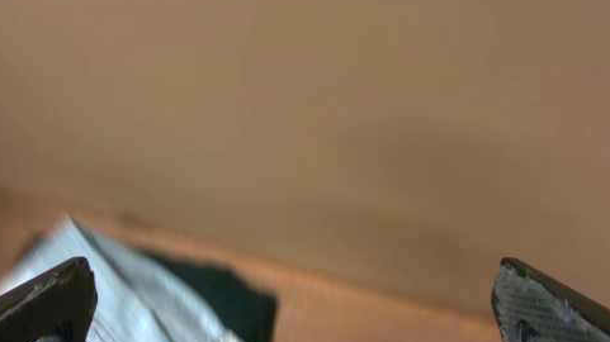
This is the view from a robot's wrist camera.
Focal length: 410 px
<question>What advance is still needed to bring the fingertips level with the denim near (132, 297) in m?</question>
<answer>~0.197 m</answer>
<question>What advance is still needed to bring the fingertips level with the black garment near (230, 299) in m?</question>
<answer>~0.215 m</answer>
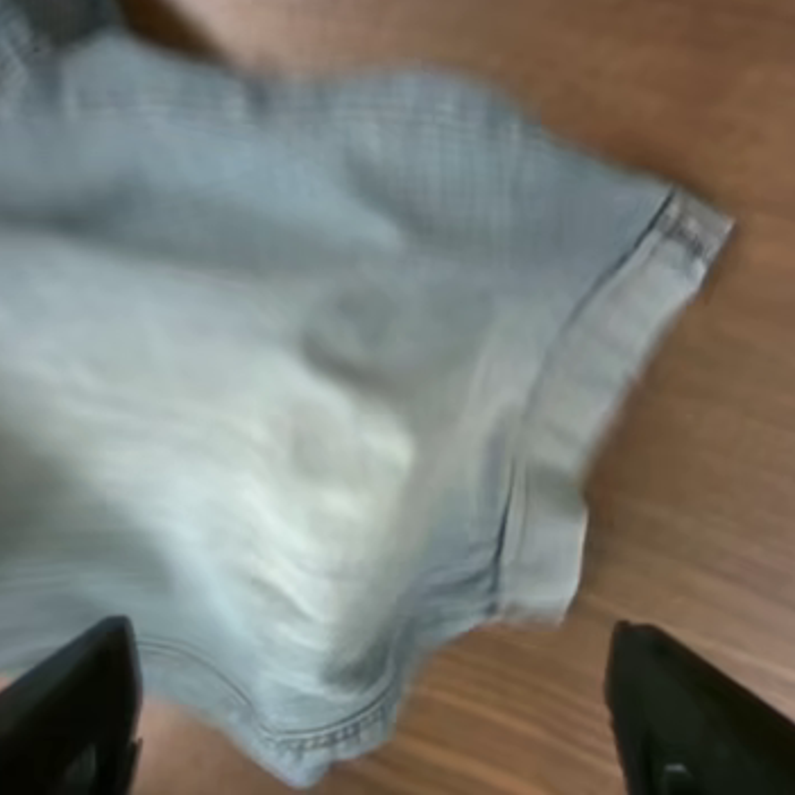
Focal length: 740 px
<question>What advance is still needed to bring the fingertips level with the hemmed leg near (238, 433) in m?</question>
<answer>~0.213 m</answer>
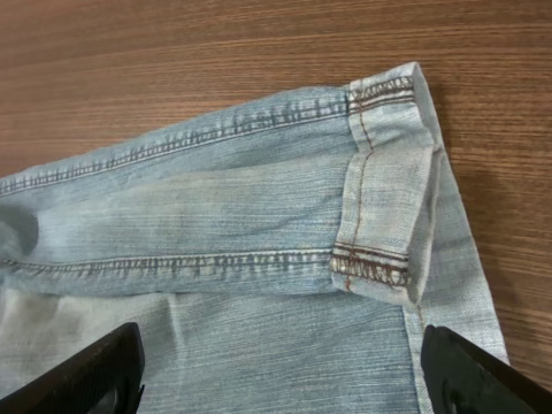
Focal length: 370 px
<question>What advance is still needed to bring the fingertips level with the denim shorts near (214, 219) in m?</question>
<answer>~0.101 m</answer>
